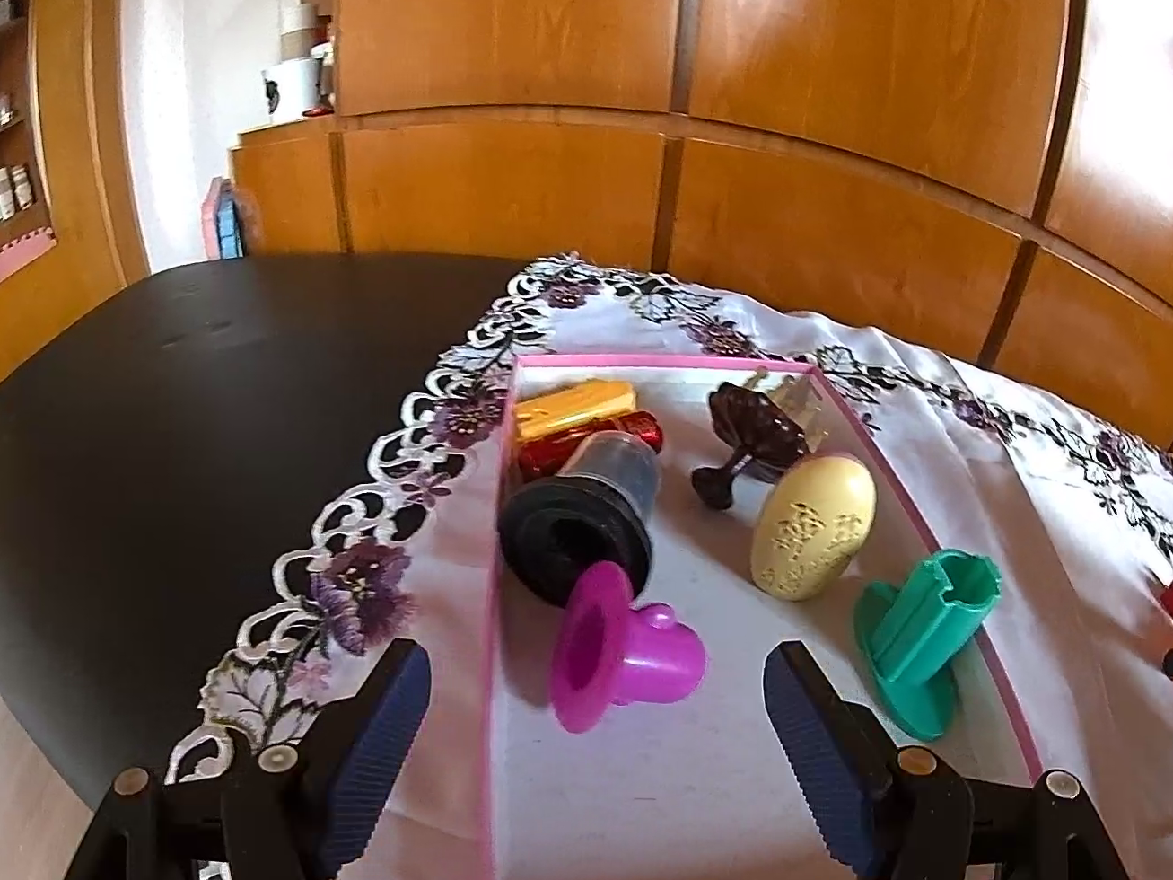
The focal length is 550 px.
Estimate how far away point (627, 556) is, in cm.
18.8
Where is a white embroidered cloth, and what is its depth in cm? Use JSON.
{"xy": [1065, 521], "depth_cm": 28.2}
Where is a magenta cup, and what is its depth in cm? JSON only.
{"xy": [617, 655], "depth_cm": 14.9}
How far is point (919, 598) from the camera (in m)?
0.164
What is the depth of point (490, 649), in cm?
16.9
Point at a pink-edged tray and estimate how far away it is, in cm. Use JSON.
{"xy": [656, 845], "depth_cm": 14.5}
